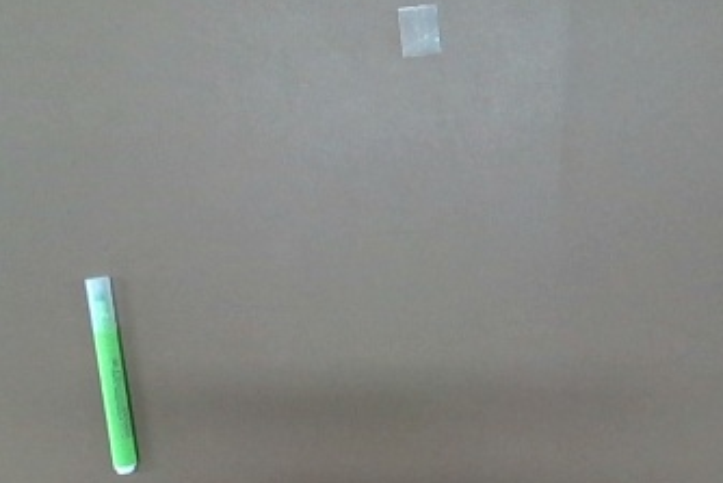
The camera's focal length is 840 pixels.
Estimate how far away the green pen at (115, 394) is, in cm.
55.9
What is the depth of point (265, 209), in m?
0.539
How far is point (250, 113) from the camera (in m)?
0.530
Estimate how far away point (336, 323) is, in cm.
54.9
